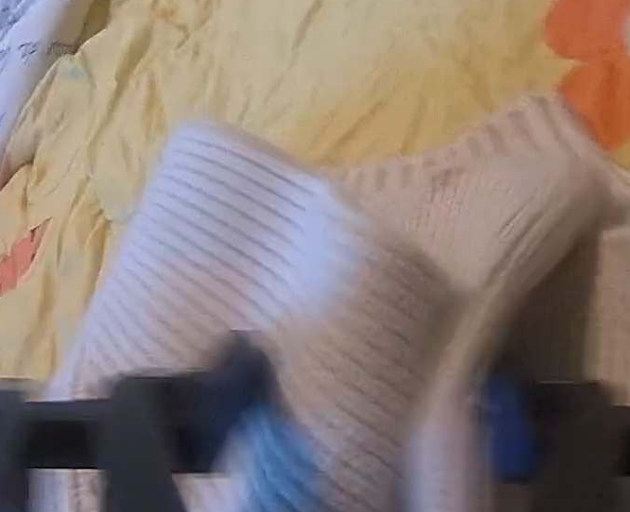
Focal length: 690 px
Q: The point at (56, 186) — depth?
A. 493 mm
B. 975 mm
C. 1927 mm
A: A.
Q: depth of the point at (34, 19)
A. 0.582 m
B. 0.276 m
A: A.
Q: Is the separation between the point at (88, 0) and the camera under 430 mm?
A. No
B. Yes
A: A.
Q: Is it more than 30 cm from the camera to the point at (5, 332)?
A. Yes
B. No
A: A.
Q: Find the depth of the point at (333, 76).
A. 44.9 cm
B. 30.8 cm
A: B.
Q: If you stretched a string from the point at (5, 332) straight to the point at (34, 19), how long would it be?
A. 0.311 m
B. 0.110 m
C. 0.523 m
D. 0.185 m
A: A.
